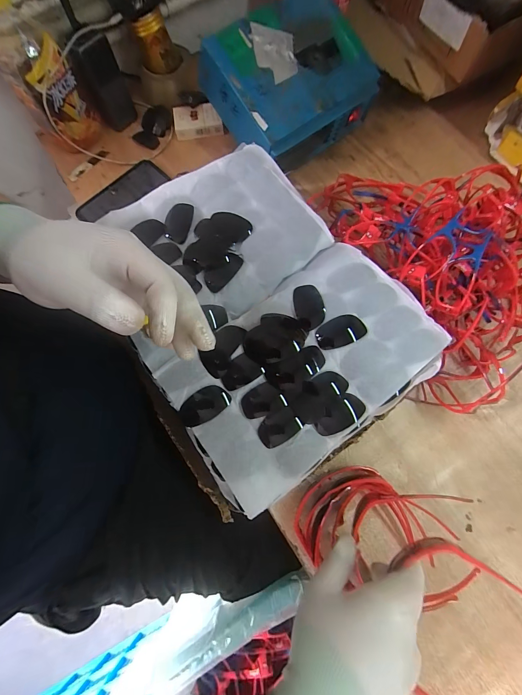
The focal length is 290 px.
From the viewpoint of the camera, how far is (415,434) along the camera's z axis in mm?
414

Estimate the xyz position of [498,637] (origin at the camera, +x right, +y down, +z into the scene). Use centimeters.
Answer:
(28.5, 34.8, 35.0)

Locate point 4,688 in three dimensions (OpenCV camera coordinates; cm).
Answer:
(-85.8, 114.2, 97.4)

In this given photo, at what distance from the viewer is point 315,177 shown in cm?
53.5

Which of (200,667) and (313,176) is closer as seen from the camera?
(200,667)

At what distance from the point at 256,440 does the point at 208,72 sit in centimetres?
55.1

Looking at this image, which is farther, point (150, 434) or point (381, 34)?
point (381, 34)

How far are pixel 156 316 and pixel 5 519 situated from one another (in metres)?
0.266

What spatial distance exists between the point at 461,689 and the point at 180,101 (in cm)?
96.4

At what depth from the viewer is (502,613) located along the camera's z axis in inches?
14.05

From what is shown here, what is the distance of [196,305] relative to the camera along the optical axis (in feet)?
0.712

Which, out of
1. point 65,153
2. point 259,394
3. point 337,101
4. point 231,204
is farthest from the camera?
point 65,153

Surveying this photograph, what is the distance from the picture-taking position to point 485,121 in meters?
0.535

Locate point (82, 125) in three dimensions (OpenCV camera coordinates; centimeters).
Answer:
(-31.7, -39.5, 51.7)

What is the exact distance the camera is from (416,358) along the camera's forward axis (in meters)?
0.316

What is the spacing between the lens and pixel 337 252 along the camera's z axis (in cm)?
36.1

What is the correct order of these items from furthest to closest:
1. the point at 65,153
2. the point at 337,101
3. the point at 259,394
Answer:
the point at 65,153, the point at 337,101, the point at 259,394

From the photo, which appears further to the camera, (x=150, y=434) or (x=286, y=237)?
(x=150, y=434)

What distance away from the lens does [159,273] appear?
0.642 ft

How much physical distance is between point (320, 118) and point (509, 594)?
713 millimetres

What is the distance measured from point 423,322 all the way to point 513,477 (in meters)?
0.268

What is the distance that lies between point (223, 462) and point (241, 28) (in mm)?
607

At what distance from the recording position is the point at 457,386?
0.430 metres
